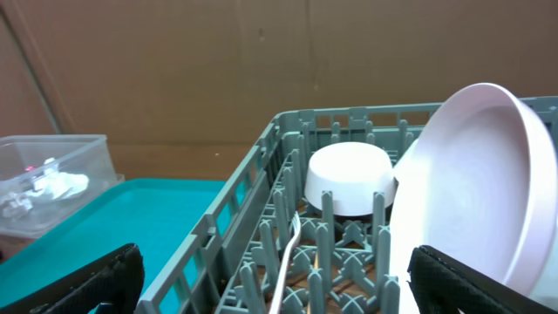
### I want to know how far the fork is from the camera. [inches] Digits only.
11.5

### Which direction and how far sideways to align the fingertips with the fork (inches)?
right: 0.3

